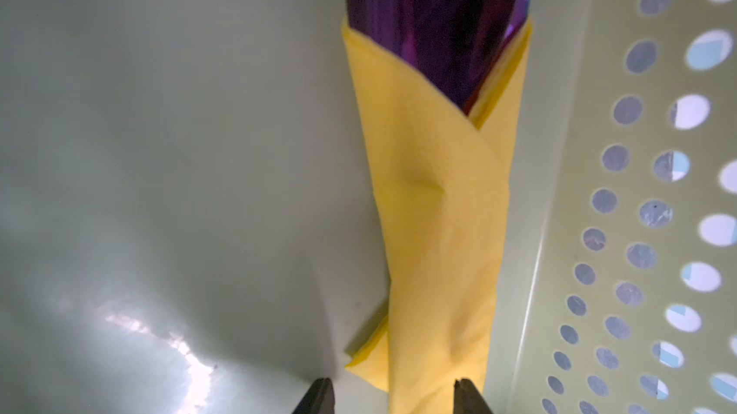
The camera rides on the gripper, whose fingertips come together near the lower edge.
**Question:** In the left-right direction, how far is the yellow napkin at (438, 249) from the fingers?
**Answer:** 1.4 cm right

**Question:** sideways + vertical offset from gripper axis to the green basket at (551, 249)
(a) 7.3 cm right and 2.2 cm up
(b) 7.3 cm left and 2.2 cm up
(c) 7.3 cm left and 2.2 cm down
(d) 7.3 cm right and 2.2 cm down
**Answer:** a

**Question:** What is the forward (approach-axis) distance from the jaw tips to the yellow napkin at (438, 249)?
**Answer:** 0.8 cm

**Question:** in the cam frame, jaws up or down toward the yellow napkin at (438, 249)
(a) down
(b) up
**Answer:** b

